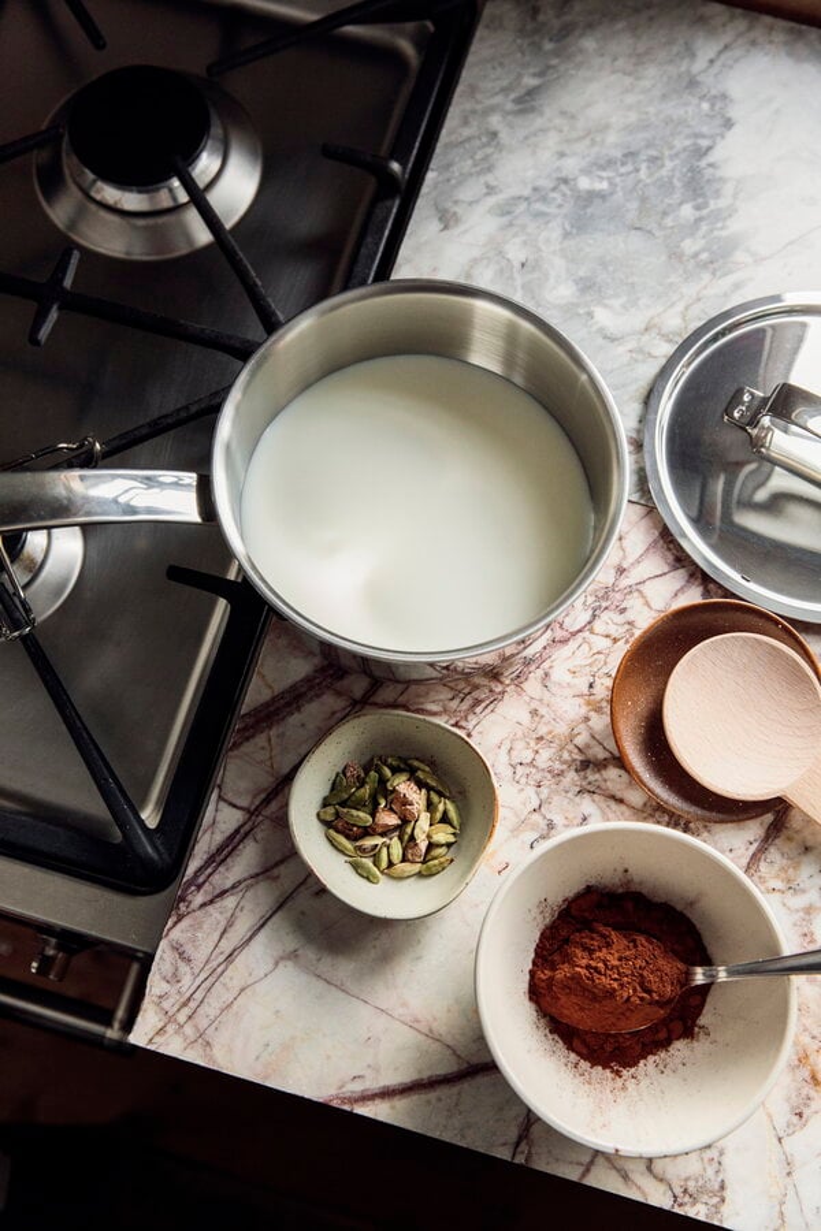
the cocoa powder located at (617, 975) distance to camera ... 749 millimeters
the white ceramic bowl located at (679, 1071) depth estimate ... 757 millimeters
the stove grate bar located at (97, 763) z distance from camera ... 761 millimeters
